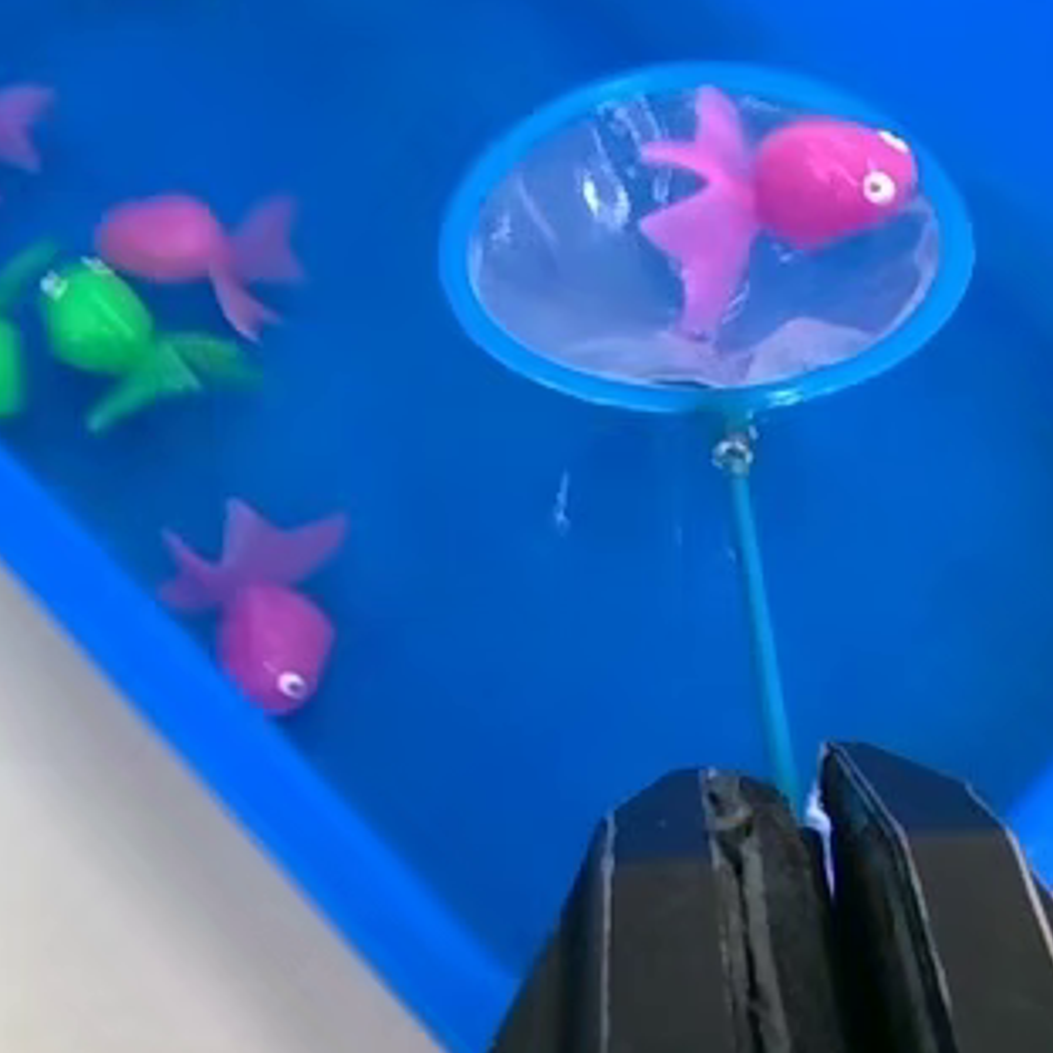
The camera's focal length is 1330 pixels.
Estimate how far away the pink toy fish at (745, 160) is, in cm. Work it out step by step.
Physical size ≈ 2.8 cm
Opposite edges: (700, 89), (802, 248)
Apparent size = √((802 − 700)² + (248 − 89)²) = 189 px
Depth = focal length × physical size ÷ apparent size = 1330 × 2.8 ÷ 189 = 19.7 cm
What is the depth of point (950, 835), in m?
0.072
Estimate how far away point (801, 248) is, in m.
0.199
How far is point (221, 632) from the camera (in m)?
0.234
